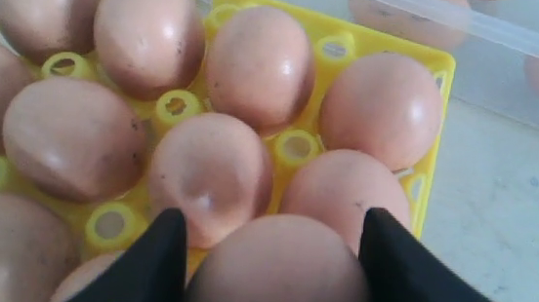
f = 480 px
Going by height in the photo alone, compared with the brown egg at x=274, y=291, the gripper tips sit higher.
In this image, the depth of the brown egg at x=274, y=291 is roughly 0.09 m.
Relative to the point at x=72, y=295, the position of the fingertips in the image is higher.
